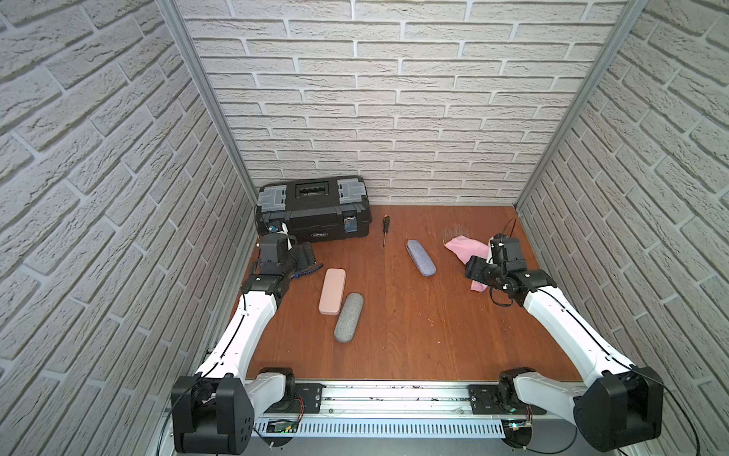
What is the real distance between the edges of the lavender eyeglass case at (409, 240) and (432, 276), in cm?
16.3
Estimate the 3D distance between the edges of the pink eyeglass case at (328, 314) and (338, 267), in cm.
16.8
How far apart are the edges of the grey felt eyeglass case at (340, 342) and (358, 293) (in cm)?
16.3
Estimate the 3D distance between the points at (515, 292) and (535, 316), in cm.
5.7
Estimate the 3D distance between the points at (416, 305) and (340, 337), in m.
0.274
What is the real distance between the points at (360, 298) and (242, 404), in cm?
53.8
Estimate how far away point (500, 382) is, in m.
0.681
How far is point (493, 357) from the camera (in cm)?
82.9
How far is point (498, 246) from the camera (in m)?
0.650
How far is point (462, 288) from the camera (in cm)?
97.3
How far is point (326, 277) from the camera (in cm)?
96.9
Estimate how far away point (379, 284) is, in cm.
98.3
